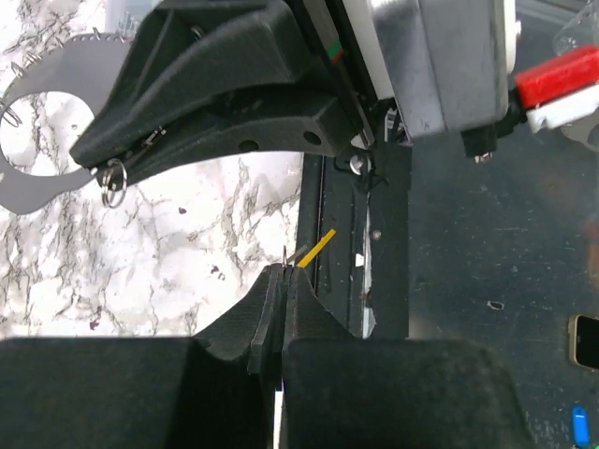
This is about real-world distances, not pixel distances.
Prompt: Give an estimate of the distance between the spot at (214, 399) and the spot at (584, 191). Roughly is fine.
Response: 732 mm

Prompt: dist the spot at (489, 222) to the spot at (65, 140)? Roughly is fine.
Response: 566 mm

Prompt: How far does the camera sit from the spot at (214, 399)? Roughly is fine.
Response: 46 mm

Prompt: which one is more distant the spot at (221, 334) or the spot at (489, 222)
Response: the spot at (489, 222)

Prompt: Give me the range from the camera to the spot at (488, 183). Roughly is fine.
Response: 551 mm

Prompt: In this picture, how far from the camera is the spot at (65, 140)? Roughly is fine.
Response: 414 mm

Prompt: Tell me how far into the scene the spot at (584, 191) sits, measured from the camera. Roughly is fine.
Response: 597 mm

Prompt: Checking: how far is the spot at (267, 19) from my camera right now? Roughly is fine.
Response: 102 mm

